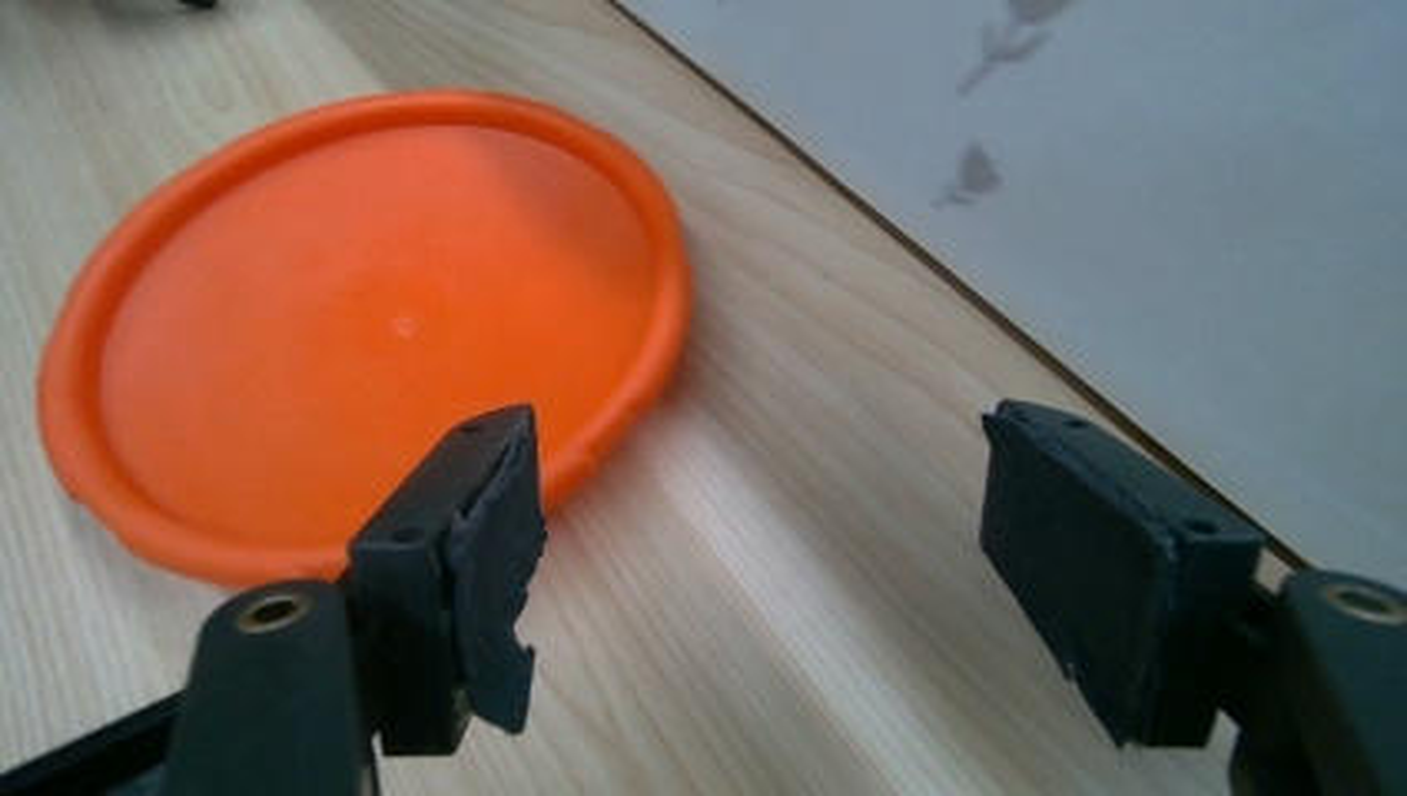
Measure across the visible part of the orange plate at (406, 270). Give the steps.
Physical size ≈ 14.7 cm
Edge pixels: (45, 431), (675, 231)
Apparent size = √((675 − 45)² + (431 − 231)²) = 661 px
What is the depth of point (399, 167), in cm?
21.1
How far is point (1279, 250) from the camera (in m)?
0.12
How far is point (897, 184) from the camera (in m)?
0.19
